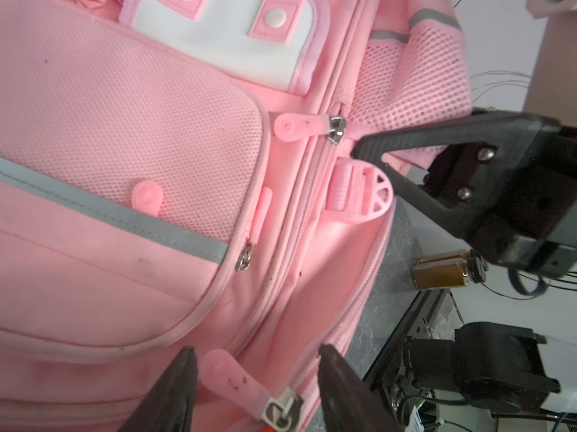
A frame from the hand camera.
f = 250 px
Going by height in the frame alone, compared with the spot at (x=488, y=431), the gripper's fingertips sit higher.
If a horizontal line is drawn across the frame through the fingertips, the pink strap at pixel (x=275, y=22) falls above it.
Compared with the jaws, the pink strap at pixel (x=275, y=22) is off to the right.
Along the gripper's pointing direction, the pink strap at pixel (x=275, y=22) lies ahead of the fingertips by 0.123 metres.
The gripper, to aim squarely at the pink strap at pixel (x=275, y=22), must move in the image up.
